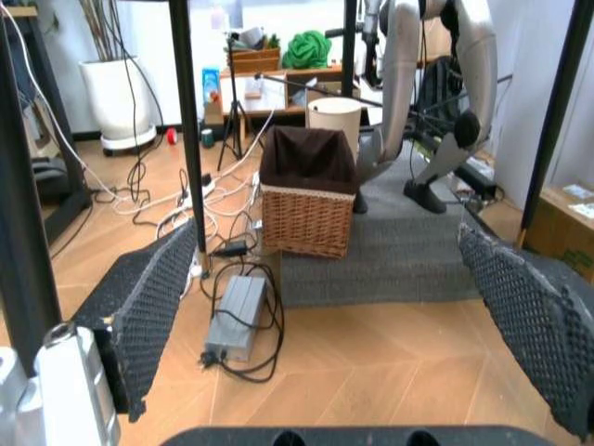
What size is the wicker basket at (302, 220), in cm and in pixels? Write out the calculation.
Actual size ~ 28.6 cm
Endpoints: (262, 215), (349, 227)
Size in the image = sqrt((349 - 262)**2 + (227 - 215)**2) = 88 px
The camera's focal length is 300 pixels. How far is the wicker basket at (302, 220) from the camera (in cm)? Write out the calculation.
Depth = focal length * actual size / size in the image = 300 * 28.6 / 88 = 97.5 cm
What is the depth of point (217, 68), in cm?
223.4
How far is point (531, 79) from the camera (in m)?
1.400
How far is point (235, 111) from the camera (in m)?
1.948
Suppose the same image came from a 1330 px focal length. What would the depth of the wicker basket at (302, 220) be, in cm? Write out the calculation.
Depth = focal length * actual size / size in the image = 1330 * 28.6 / 88 = 432.2 cm
